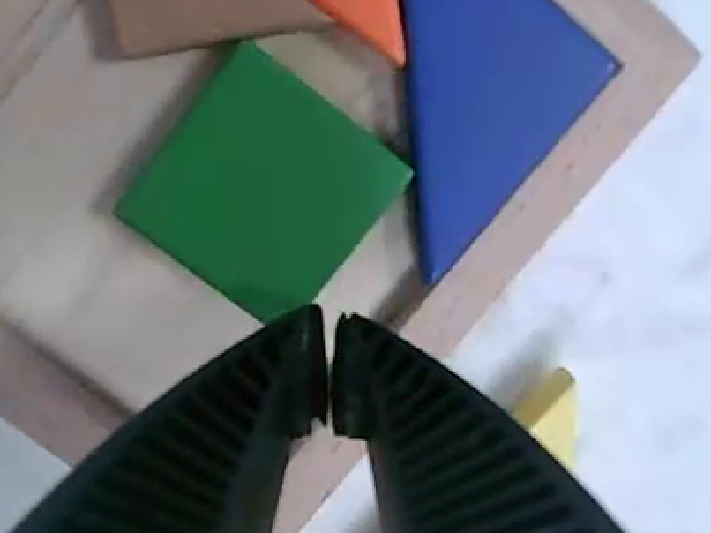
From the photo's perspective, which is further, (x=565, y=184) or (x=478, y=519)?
(x=565, y=184)

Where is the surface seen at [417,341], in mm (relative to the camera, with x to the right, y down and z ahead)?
(11, 13, 135)

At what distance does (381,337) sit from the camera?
0.119 m

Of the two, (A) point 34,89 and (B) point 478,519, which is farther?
(A) point 34,89

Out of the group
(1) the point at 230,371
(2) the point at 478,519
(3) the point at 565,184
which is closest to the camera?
(2) the point at 478,519

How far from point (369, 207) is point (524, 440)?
0.161ft

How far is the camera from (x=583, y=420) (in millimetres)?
145

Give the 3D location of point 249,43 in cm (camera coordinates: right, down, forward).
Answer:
(-1.7, -3.6, 12.8)

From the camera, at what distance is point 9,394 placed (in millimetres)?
140

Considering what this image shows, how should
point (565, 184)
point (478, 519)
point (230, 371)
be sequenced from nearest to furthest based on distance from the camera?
point (478, 519), point (230, 371), point (565, 184)

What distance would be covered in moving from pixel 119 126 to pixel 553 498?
0.093 m

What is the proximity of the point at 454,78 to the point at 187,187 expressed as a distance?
0.047 m

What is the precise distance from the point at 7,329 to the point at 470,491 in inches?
3.61

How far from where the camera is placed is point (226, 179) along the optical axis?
13.1 centimetres

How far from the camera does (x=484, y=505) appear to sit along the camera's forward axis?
8.9 cm

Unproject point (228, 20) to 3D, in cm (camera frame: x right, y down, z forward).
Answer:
(-2.0, -4.0, 12.9)

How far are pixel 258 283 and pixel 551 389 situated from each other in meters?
0.054

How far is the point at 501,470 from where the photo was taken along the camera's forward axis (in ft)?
0.307

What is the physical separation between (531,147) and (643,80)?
0.021m

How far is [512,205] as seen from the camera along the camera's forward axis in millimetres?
132

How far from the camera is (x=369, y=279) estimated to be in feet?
0.460

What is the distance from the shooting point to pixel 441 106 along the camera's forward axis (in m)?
0.129

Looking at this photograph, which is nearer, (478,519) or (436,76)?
(478,519)
